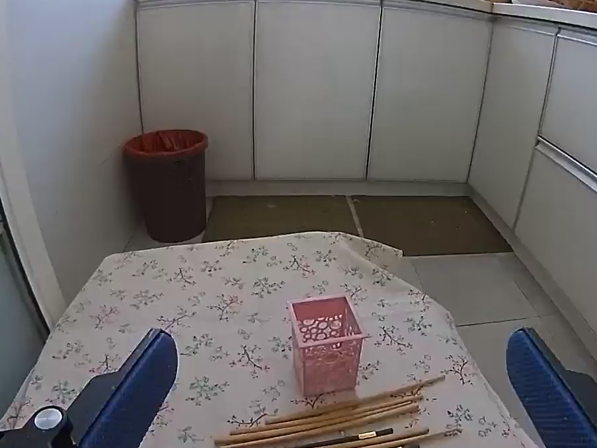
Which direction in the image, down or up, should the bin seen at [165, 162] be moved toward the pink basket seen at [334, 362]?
Down
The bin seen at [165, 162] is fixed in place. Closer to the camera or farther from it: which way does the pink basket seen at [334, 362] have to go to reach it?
Farther
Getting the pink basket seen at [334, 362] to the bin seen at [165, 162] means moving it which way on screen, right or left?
Left
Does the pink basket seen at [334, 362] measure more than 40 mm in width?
Yes
